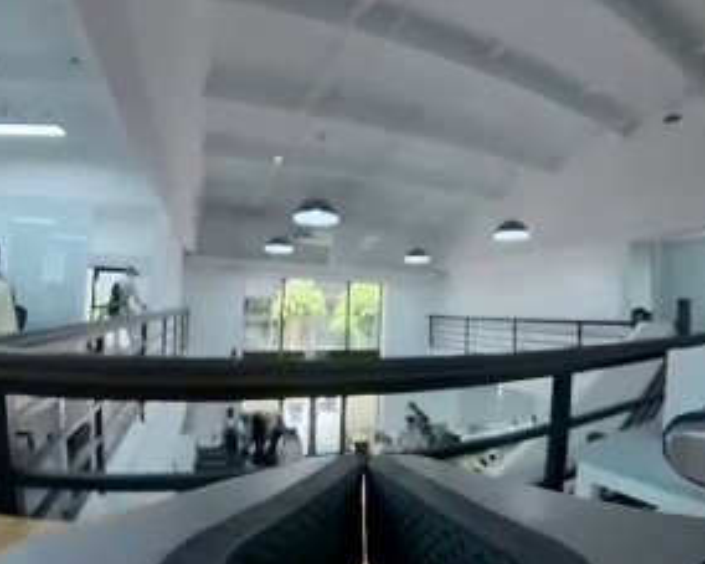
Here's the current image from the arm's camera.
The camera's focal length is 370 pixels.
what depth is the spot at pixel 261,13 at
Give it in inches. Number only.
113.0
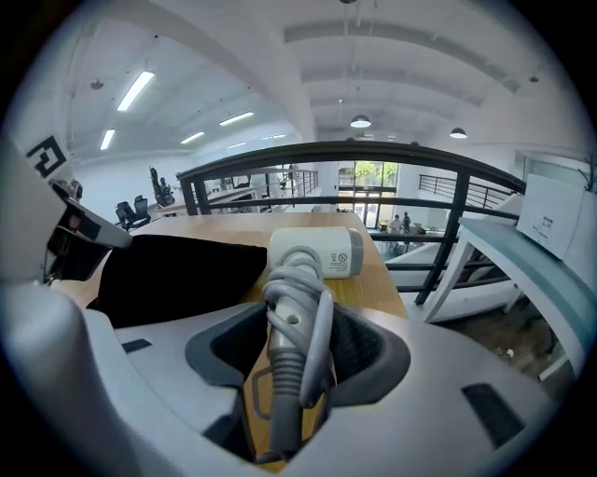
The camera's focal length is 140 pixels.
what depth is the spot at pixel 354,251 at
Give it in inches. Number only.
6.3
